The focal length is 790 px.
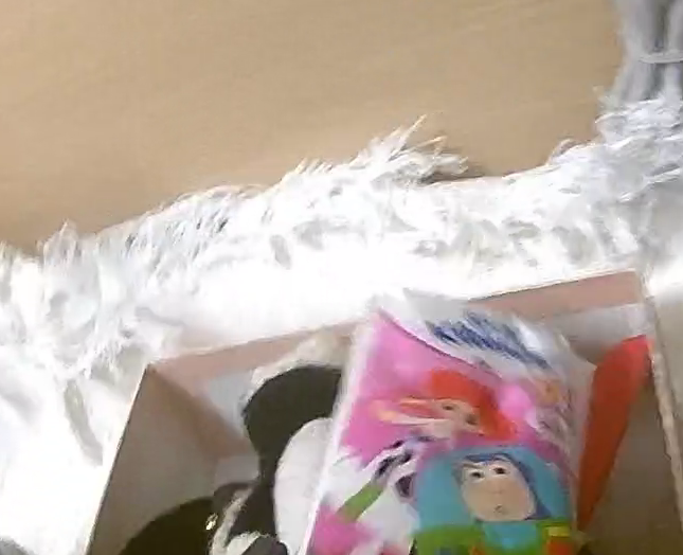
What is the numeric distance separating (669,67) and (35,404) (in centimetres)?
31.3

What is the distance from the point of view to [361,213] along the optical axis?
31.7 cm

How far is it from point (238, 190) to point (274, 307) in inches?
2.25

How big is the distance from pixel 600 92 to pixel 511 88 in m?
0.035

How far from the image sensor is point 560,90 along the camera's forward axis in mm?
296

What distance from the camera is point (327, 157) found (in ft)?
1.096

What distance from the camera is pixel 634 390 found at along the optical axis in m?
0.233

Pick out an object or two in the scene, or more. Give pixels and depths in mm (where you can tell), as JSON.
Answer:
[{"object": "plush", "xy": [281, 442]}, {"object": "pink Kleenex tissue pack", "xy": [450, 484]}, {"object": "box", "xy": [164, 399], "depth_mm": 310}]

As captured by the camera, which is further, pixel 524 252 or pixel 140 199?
pixel 140 199

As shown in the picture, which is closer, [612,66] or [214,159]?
[612,66]

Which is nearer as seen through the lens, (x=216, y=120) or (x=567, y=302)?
(x=567, y=302)

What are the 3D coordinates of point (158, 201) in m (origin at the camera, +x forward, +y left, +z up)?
(0.361, 0.086, 0.036)

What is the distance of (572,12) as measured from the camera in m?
0.276

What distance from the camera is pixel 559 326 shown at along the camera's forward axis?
0.866ft

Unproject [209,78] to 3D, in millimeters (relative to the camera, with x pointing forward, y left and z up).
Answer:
(318, 56, 83)

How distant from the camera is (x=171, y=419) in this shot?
310 mm

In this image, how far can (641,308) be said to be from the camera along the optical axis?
242 millimetres

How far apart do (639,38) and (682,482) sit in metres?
0.145
